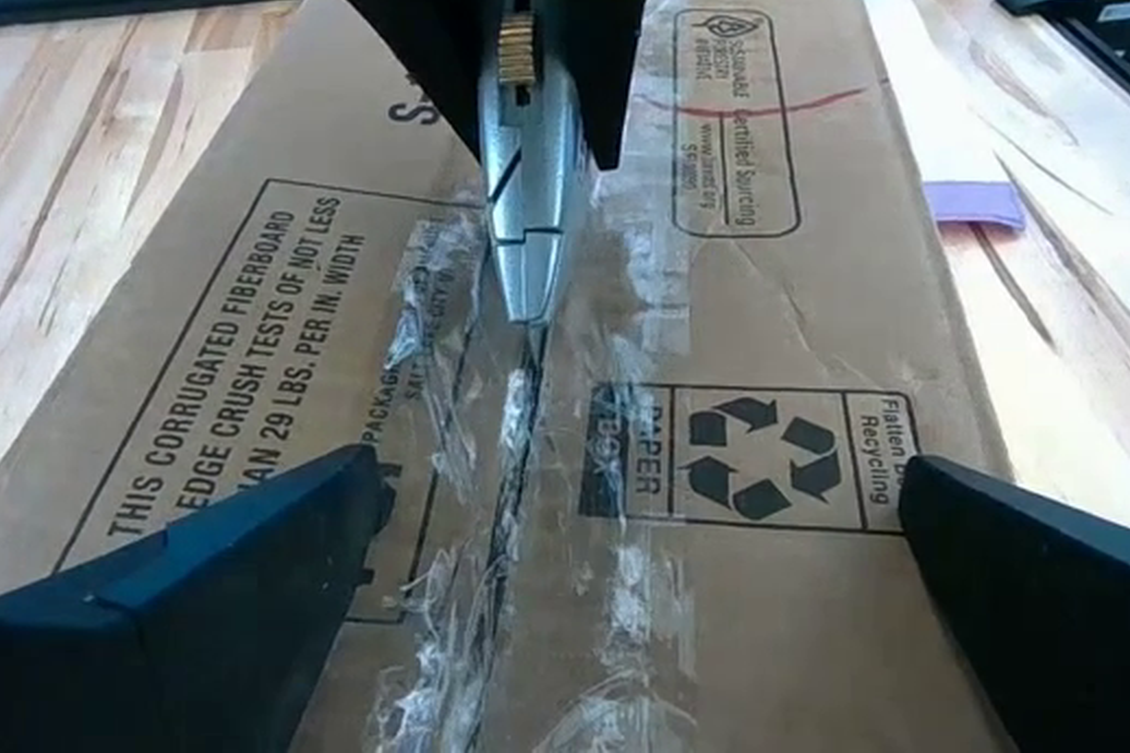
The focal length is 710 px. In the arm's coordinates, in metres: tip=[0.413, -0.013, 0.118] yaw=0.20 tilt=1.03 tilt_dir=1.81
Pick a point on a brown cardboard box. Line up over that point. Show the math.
Brown cardboard box: at (749, 383)
Going straight down, the gripper lands at: (643, 509)
Error right in the picture ~ 0.020 m
Error up in the picture ~ 0.024 m
Picture right, in the arm's axes = (cos(yaw), sin(yaw)) = (cos(0.20), sin(0.20)) = (0.980, 0.199)
Picture up, in the arm's axes = (-sin(yaw), cos(yaw)) = (-0.199, 0.980)
Move = error right * picture right + error up * picture up = 0.020 * (0.980, 0.199) + 0.024 * (-0.199, 0.980) = (0.015, 0.028) m
Target = tip + move = (0.413, -0.013) + (0.015, 0.028) = (0.428, 0.015) m
Distance to move = sqrt(0.015**2 + 0.028**2) = 0.032 m
Lined up already (within 0.02 m)? 0.032 >= 0.02, so no
